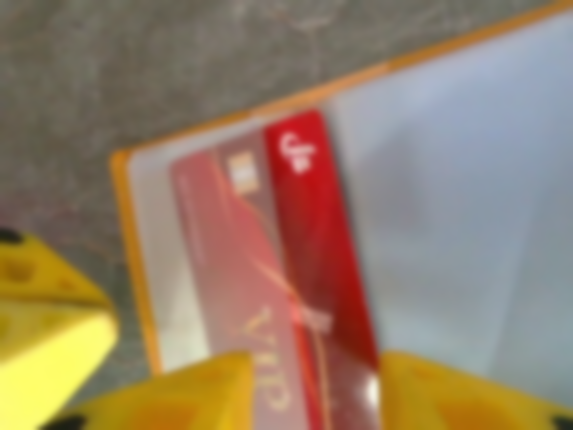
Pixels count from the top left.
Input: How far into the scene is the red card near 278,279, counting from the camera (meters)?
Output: Around 0.119 meters
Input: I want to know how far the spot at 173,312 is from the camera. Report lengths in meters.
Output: Around 0.144 meters
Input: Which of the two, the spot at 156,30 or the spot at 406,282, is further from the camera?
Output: The spot at 156,30
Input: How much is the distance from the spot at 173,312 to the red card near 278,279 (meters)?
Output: Around 0.045 meters
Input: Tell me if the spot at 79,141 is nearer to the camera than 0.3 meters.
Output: Yes
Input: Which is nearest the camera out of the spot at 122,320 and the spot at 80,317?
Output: The spot at 80,317
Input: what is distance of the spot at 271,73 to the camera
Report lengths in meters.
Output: Around 0.126 meters
